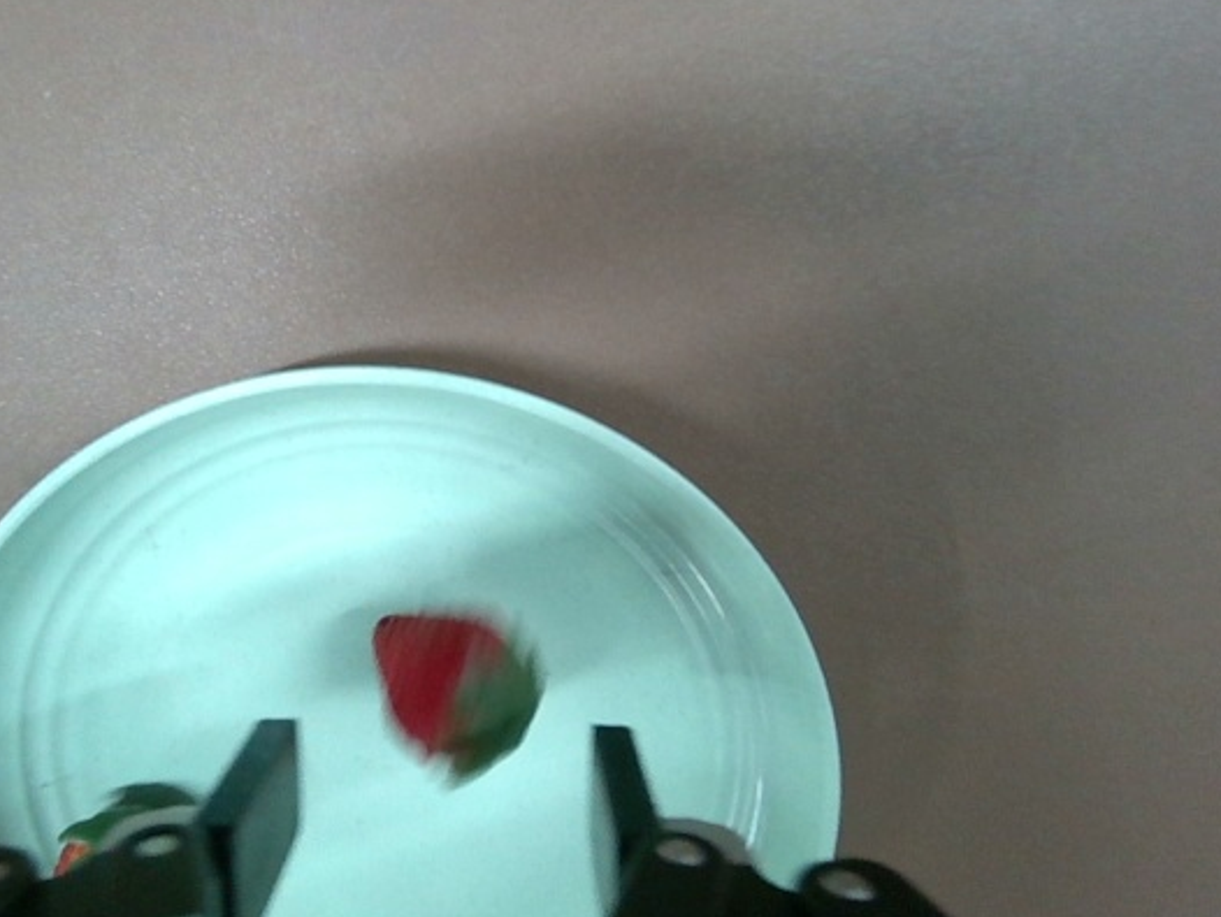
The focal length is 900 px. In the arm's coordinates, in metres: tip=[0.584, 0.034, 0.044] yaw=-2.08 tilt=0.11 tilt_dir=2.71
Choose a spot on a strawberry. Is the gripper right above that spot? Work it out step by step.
Strawberry: pixel (451, 692)
Going straight down, the gripper lands at: (446, 767)
Offset right in the image ≈ 0.001 m
Offset up in the image ≈ 0.014 m
Image right, in the arm's axes = (cos(yaw), sin(yaw)) = (cos(-2.08), sin(-2.08)) = (-0.487, -0.873)
Image up, in the arm's axes = (-sin(yaw), cos(yaw)) = (0.873, -0.487)
Move = offset right · image right + offset up · image up = 0.001 · (-0.487, -0.873) + 0.014 · (0.873, -0.487) = (0.012, -0.008) m
Target = tip + move = (0.584, 0.034) + (0.012, -0.008) = (0.596, 0.026) m
Distance to move = √(0.012² + (-0.008)²) = 0.014 m
Lined up (within 0.02 m)? 0.014 < 0.02, so yes
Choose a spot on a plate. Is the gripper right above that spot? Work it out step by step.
Plate: pixel (54, 595)
Going straight down, the gripper lands at: (446, 767)
Offset right in the image ≈ -0.085 m
Offset up in the image ≈ 0.028 m
Image right, in the arm's axes = (cos(yaw), sin(yaw)) = (cos(-2.08), sin(-2.08)) = (-0.487, -0.873)
Image up, in the arm's axes = (-sin(yaw), cos(yaw)) = (0.873, -0.487)
Move = offset right · image right + offset up · image up = -0.085 · (-0.487, -0.873) + 0.028 · (0.873, -0.487) = (0.066, 0.061) m
Target = tip + move = (0.584, 0.034) + (0.066, 0.061) = (0.650, 0.095) m
Distance to move = √(0.066² + 0.061²) = 0.090 m
Lined up (within 0.02 m)? 0.090 ≥ 0.02, so no
